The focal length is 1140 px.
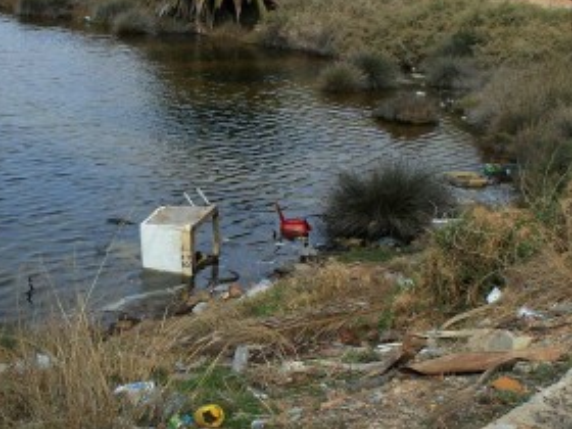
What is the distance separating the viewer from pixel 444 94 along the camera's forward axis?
110 feet

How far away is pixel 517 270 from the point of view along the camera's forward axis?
953cm

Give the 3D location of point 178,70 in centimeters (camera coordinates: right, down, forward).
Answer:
(-344, -461, 3665)

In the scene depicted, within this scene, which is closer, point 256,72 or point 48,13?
point 256,72

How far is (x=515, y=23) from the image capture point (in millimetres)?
35607

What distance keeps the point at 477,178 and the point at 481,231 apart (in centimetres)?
1032

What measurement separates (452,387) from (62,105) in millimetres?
22473

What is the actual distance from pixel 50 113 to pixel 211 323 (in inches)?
686

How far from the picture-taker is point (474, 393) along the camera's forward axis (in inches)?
243

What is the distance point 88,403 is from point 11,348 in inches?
111

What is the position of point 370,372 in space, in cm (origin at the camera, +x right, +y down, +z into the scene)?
(54, 101, 733)

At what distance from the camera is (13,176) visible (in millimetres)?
19164

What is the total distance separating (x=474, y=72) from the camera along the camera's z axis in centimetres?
3337

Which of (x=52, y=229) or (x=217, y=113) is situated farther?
(x=217, y=113)

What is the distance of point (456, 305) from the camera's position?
957 cm

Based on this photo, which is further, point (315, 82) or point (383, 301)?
point (315, 82)

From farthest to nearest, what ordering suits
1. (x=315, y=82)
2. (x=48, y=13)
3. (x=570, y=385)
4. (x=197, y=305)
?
(x=48, y=13) > (x=315, y=82) > (x=197, y=305) > (x=570, y=385)

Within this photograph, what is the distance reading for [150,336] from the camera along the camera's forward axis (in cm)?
944

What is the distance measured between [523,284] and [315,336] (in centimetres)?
171

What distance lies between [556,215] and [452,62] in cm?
2507

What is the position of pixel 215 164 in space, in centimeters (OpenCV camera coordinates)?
(-132, -94, 2140)

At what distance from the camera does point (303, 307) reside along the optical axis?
33.5 feet

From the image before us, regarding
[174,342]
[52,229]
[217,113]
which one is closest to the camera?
[174,342]
